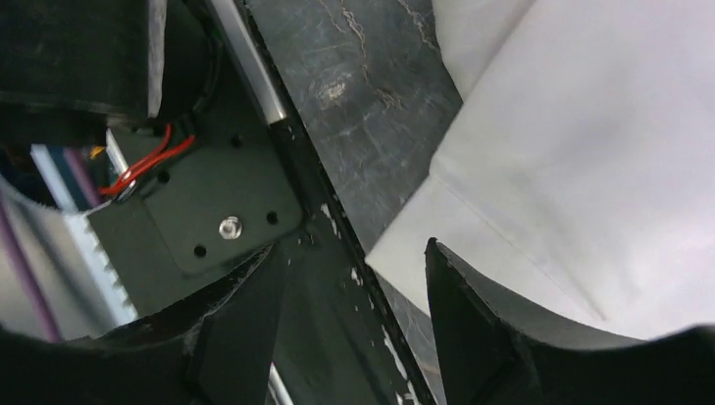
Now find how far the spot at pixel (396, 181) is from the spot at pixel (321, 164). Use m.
0.039 m
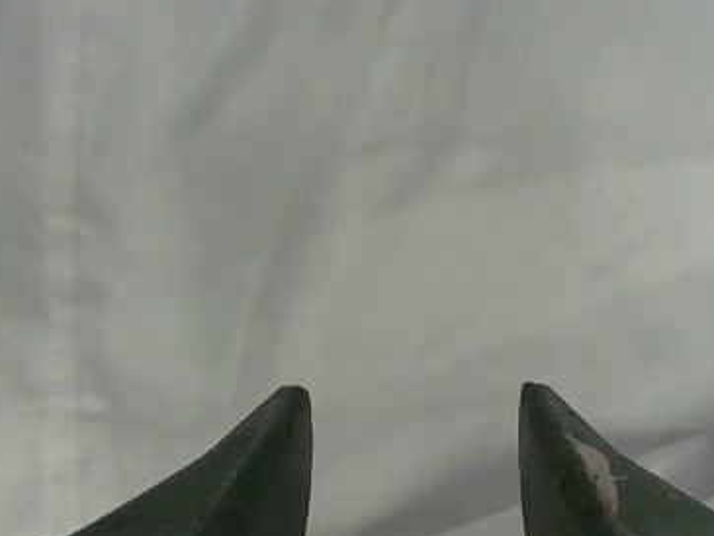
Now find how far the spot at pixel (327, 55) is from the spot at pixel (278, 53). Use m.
0.012 m
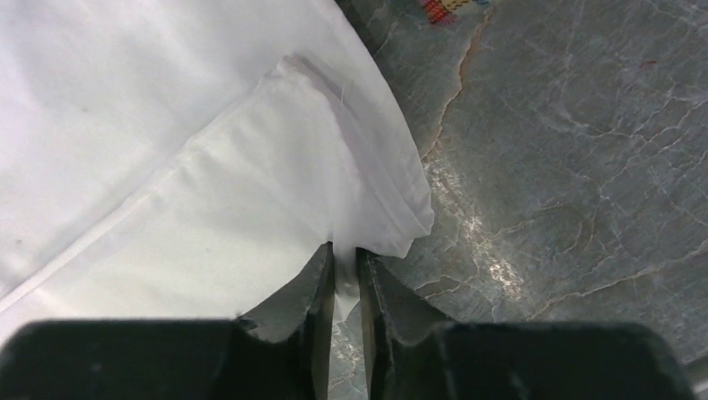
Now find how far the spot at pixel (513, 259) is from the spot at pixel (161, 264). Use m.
0.141 m
